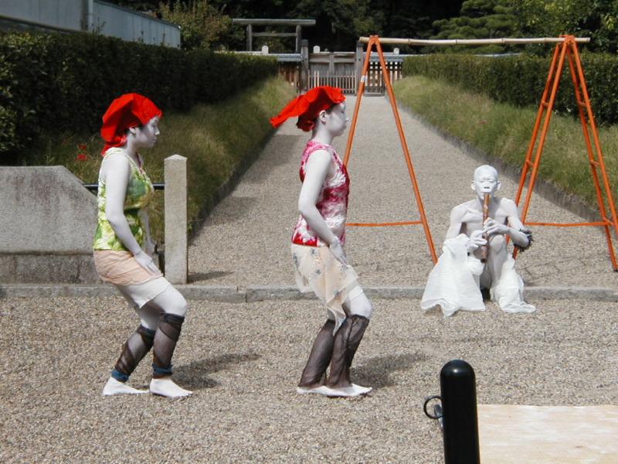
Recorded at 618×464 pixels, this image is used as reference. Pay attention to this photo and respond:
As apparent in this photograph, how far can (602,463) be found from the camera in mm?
4617

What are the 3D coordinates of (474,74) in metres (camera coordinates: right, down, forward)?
(3.70, -3.51, 24.31)

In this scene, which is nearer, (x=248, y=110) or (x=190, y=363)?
(x=190, y=363)

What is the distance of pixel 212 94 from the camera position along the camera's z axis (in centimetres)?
2102

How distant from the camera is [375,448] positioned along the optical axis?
4902 mm

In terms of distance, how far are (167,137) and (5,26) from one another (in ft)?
9.29

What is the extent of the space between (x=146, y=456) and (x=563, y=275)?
5471mm

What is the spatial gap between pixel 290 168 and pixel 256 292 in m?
9.80

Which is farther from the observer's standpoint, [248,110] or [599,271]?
[248,110]

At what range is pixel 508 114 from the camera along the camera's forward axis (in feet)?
61.6

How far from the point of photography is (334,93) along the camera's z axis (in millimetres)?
5668

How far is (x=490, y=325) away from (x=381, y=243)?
3569 millimetres

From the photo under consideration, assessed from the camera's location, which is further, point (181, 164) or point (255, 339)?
point (181, 164)

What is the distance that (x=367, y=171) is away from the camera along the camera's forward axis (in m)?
17.4

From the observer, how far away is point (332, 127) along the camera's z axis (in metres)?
5.65

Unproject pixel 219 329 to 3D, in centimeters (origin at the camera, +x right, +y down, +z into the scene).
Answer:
(-61, 67, 743)

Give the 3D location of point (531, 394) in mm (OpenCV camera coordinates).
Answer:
(1191, 872, 5844)

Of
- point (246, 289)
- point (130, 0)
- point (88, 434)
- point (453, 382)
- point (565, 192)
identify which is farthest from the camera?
point (130, 0)

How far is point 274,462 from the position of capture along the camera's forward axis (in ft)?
15.5

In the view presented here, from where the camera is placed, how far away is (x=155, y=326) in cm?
575

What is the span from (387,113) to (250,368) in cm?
2397

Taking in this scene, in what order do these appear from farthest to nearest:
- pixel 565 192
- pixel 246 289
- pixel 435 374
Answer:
1. pixel 565 192
2. pixel 246 289
3. pixel 435 374

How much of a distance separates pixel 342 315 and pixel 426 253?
5.00 m
